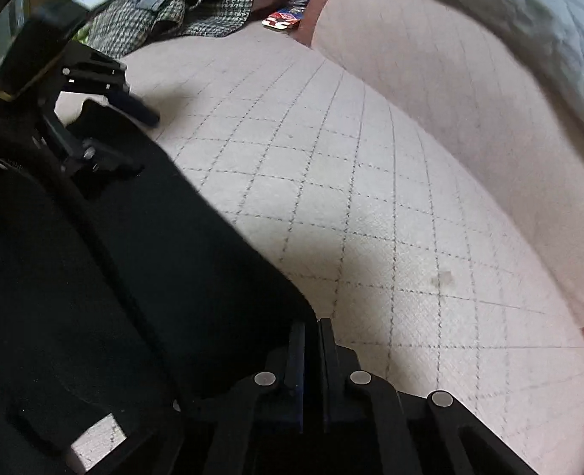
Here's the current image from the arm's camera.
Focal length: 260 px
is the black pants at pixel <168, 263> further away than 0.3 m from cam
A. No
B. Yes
A

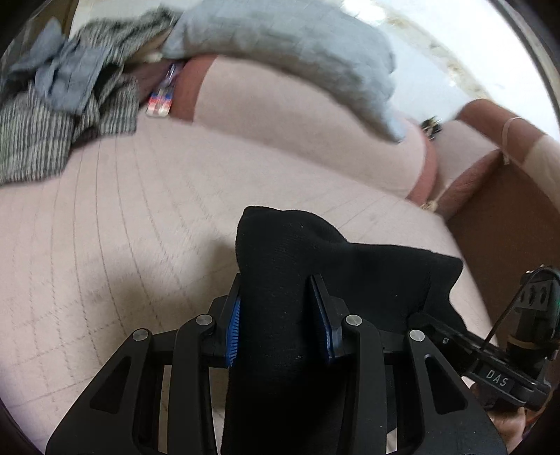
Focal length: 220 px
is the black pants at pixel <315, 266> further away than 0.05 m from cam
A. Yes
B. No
A

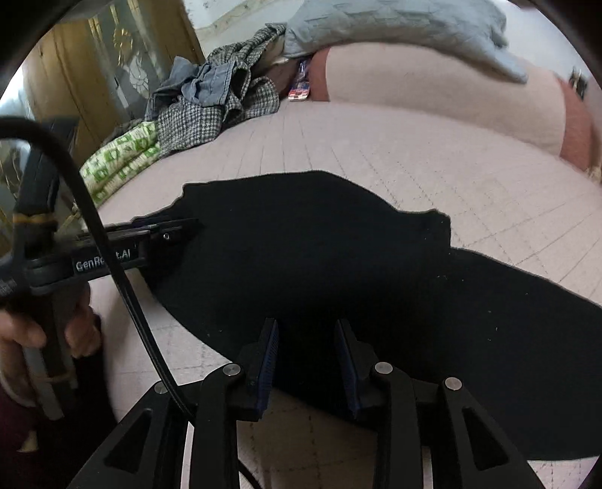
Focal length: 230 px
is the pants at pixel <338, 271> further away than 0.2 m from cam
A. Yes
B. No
B

